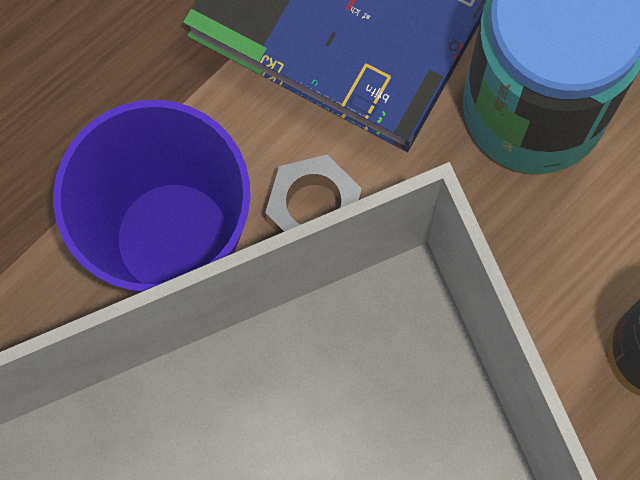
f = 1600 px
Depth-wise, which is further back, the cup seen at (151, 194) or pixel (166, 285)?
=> the cup seen at (151, 194)
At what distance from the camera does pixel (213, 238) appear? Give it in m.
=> 0.728 meters
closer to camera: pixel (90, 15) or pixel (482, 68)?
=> pixel (482, 68)
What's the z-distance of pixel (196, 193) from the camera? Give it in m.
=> 0.732 meters
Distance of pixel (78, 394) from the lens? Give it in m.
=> 0.715 meters
